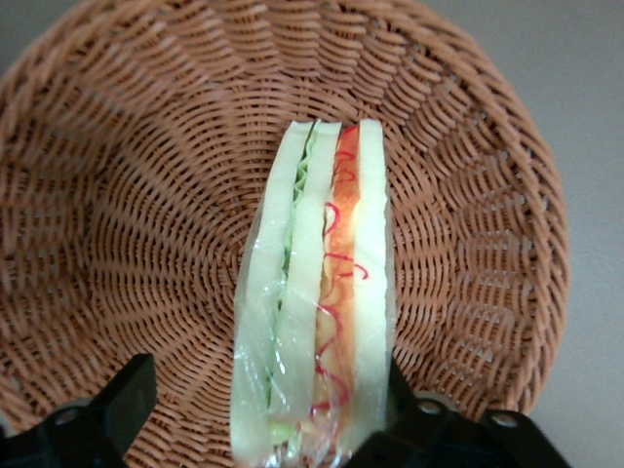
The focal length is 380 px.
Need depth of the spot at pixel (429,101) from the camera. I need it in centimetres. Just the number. 18.0
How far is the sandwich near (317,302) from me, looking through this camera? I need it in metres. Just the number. 0.126
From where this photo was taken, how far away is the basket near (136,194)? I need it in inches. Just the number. 8.4
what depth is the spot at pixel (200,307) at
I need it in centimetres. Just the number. 22.8
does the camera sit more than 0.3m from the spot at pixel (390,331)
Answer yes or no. No.
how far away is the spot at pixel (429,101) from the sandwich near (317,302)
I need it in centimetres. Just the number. 11.5
